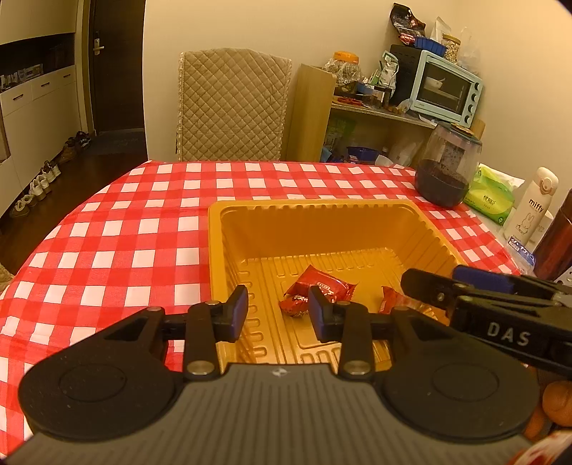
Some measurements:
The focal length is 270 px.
Now determine: the spot at (232, 253) or the spot at (475, 153), which is farther from the camera? Format: JSON -> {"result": "spot at (475, 153)"}
distance camera the spot at (352, 101)
(in centimetres) Roughly is fine. Format: JSON -> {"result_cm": 94}
Please report how much more distance separates the camera from the spot at (98, 155) than from the spot at (350, 274). (in centimetres) Roughly is fine. Format: JSON -> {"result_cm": 176}
Who's farther from the camera here, the spot at (254, 197) or the spot at (299, 206)? Format: JSON -> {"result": "spot at (254, 197)"}
I need the actual distance from the spot at (254, 197) to the spot at (98, 155), not the on-screen one. (in centimetres) Roughly is fine. Format: JSON -> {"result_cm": 246}
Q: distance between the spot at (352, 101) and the spot at (299, 206) (centimetres)? Roughly is fine. Format: JSON -> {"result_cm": 83}
